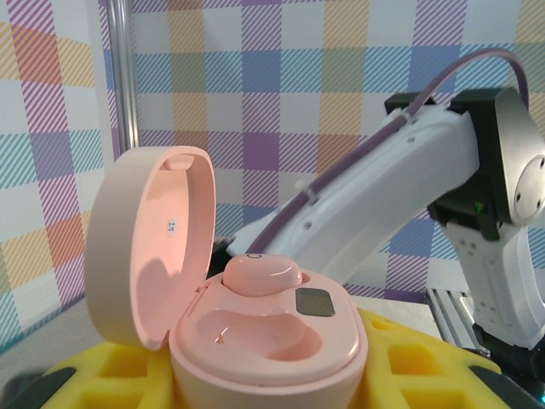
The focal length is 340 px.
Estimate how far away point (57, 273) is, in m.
0.671
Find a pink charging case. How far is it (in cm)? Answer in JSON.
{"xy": [286, 348], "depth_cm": 6.6}
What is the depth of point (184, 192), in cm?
9.4
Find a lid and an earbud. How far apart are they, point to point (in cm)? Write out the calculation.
Lid: at (150, 233), depth ≈ 7.7 cm
Earbud: at (252, 274), depth ≈ 8.2 cm
Offset across the image ≈ 2.5 cm
Depth offset = 8.2 - 7.7 = 0.5 cm
Straight-line distance = sqrt(offset across the image^2 + depth offset^2) = sqrt(2.5^2 + 0.5^2) = 2.5 cm
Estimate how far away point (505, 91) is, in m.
0.205
